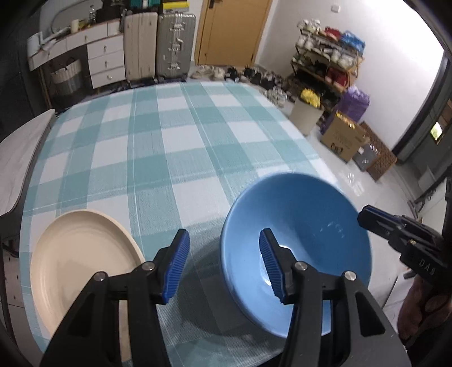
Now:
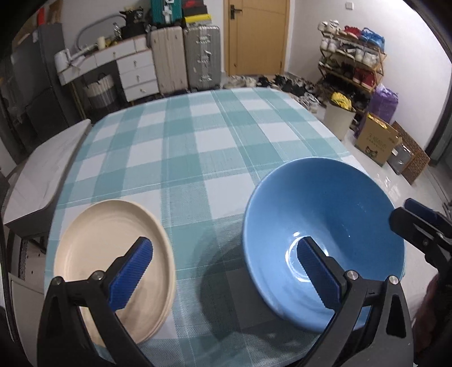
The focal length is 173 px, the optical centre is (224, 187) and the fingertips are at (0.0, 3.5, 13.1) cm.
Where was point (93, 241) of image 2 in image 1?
[65, 253]
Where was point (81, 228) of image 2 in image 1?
[51, 240]
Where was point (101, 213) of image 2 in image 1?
[69, 224]
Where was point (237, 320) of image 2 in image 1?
[216, 325]
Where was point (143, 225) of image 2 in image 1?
[113, 237]
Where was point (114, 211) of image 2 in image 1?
[82, 222]
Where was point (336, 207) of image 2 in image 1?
[306, 217]
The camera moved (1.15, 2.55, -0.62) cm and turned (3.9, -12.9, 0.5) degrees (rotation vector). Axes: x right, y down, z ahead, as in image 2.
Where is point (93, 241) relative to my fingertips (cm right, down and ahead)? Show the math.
Match in image 1: (65, 253)
Lens distortion: too large to triangulate
Estimated depth ≈ 19.0 cm
Right of the camera ≈ -19.2 cm
Down from the camera ≈ 7.9 cm
Offset = (right, down, depth) − fingertips = (-19.2, 7.9, 19.0) − (0.0, 3.5, 13.1) = (-19.2, 4.4, 5.9) cm
Between the fingers? no
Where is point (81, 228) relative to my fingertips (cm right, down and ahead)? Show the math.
Match in image 1: (51, 240)
Lens distortion: too large to triangulate
Estimated depth ≈ 18.9 cm
Right of the camera ≈ -21.6 cm
Down from the camera ≈ 6.2 cm
Offset = (right, down, depth) − fingertips = (-21.6, 6.2, 18.9) − (0.0, 3.5, 13.1) = (-21.6, 2.7, 5.8) cm
Between the fingers? no
